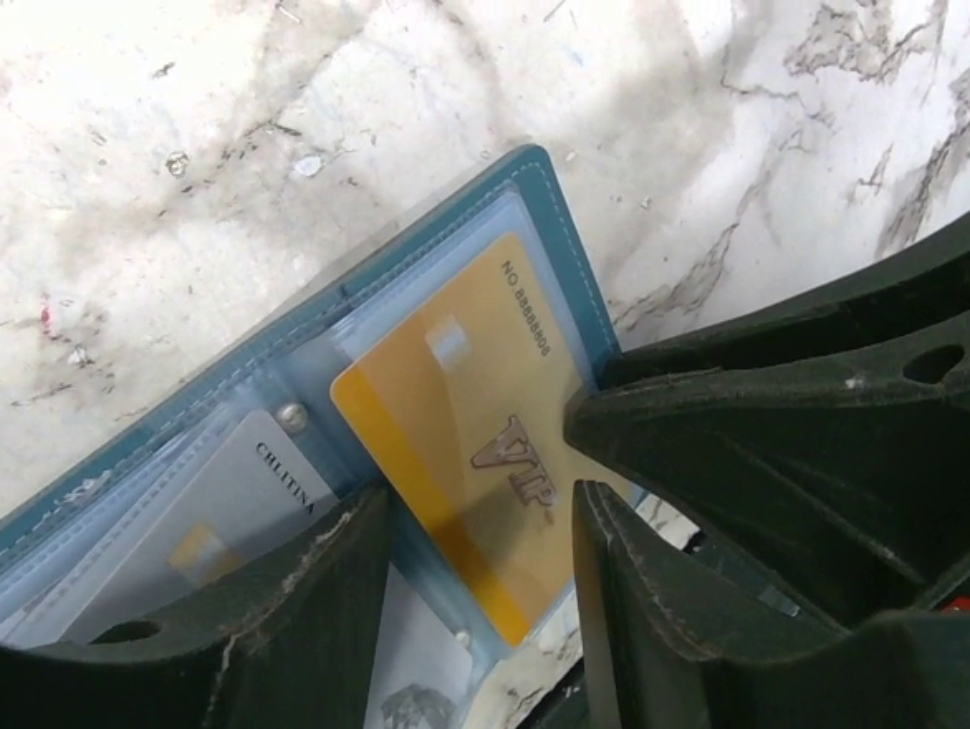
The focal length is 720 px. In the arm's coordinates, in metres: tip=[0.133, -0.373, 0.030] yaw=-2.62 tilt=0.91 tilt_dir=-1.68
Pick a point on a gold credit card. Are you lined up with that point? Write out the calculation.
Gold credit card: at (451, 398)
Going straight down, the gripper lands at: (456, 485)
Offset right in the image ≈ -0.001 m
Offset up in the image ≈ 0.020 m
Image right, in the arm's axes = (cos(yaw), sin(yaw)) = (cos(-2.62), sin(-2.62)) = (-0.867, -0.498)
Image up, in the arm's axes = (-sin(yaw), cos(yaw)) = (0.498, -0.867)
Move = offset right * image right + offset up * image up = -0.001 * (-0.867, -0.498) + 0.020 * (0.498, -0.867) = (0.011, -0.017) m
Goal = tip + move = (0.133, -0.373) + (0.011, -0.017) = (0.144, -0.390) m
Length of the move = sqrt(0.011^2 + (-0.017)^2) = 0.02025 m
Lined up (within 0.02 m)? 0.02025 >= 0.02, so no
